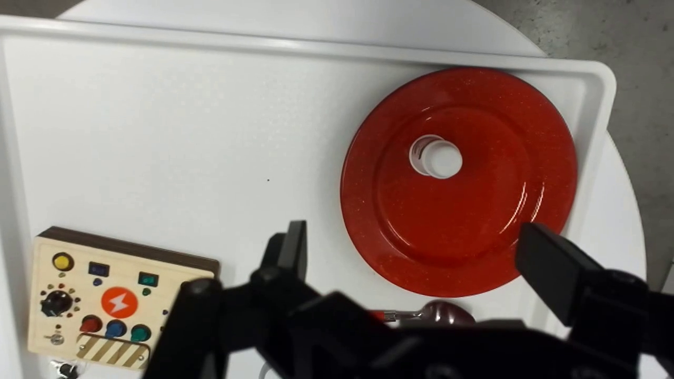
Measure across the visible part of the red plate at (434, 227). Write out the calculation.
Real span ≈ 25.8 cm
Edges: (373, 268), (540, 93)
Span in the image = √((540 - 373)² + (268 - 93)²) = 242 px
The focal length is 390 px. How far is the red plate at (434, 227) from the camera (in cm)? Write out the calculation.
Depth = focal length × real span / span in the image = 390 × 25.8 / 242 = 41.6 cm
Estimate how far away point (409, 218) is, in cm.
44.7
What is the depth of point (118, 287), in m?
0.433
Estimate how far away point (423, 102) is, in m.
0.399
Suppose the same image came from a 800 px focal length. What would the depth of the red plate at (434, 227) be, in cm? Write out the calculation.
Depth = focal length × real span / span in the image = 800 × 25.8 / 242 = 85.3 cm
